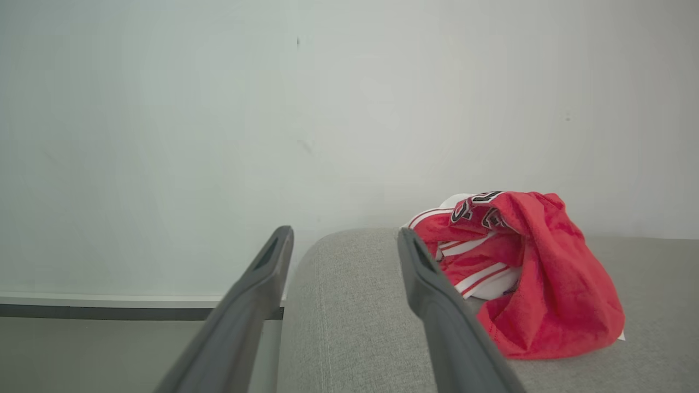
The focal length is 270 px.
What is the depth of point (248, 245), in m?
0.555
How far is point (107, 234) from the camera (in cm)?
49.8
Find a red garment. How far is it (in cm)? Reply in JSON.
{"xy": [554, 318], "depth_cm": 21.8}
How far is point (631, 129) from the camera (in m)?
0.553
